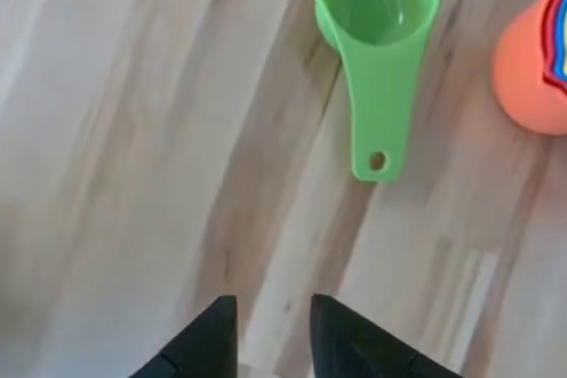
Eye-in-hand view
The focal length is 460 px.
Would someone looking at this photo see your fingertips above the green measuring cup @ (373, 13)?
No.
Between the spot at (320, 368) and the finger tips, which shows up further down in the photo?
The spot at (320, 368) is further down in the photo.
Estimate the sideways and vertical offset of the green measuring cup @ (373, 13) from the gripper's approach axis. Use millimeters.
It's 71mm to the right and 90mm up in the gripper's frame.
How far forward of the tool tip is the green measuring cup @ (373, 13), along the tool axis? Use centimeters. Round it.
21cm forward.
